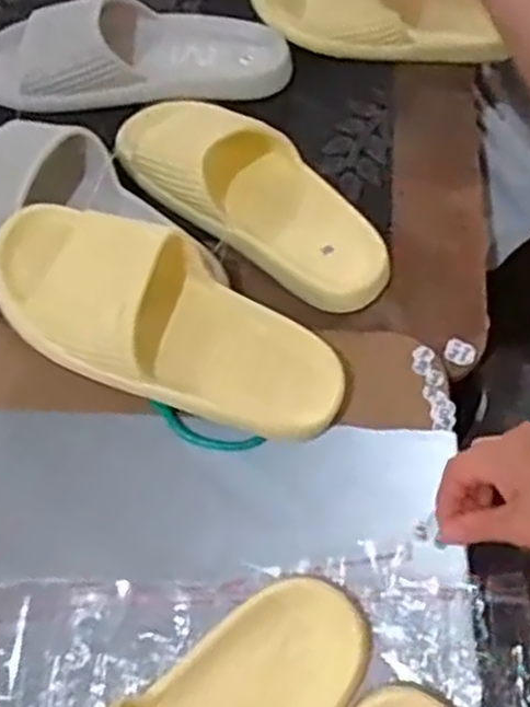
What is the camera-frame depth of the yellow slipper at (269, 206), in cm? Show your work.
Opposite edges: (135, 113), (386, 285)
Real size across the view ≈ 23.5 cm
Apparent size = √((386 - 135)² + (285 - 113)²) = 304 px
Focal length ≈ 830 px
Distance from the camera = focal length × real size / apparent size = 830 × 23.5 / 304 = 64.2 cm
